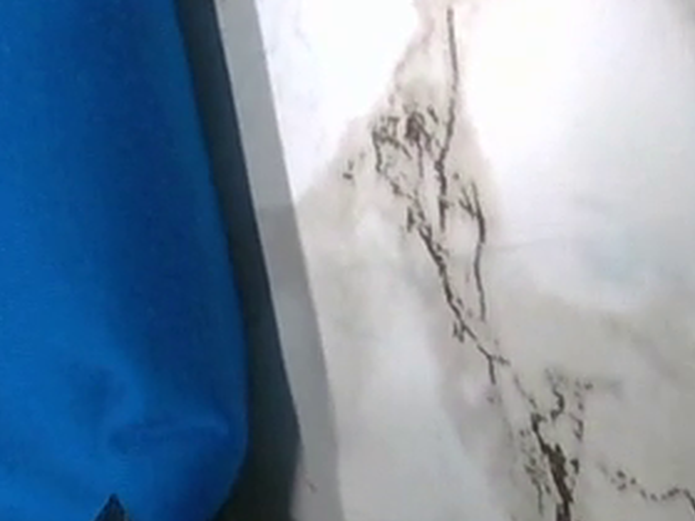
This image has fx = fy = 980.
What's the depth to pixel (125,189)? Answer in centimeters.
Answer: The depth is 12.4 cm.
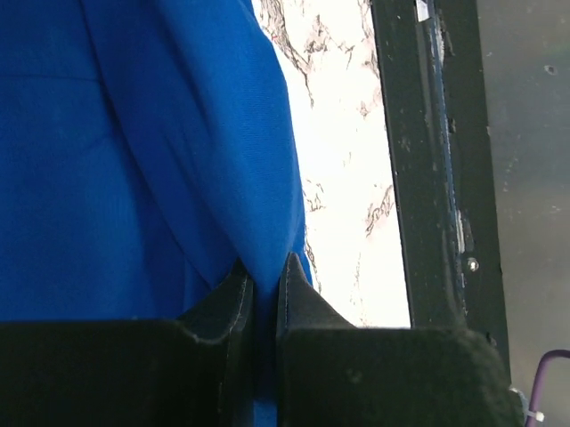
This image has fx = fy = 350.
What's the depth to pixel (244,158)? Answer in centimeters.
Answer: The depth is 10.9 cm.
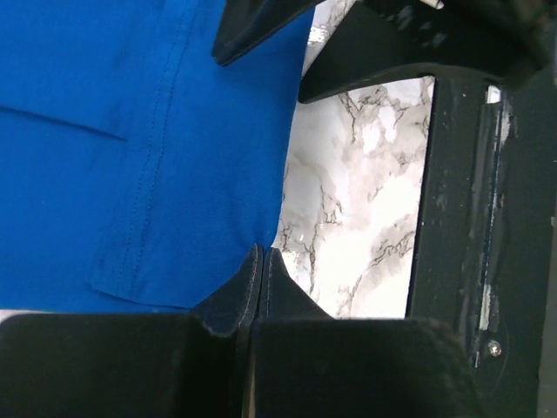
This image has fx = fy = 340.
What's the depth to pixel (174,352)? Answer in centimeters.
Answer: The depth is 3.6 cm.
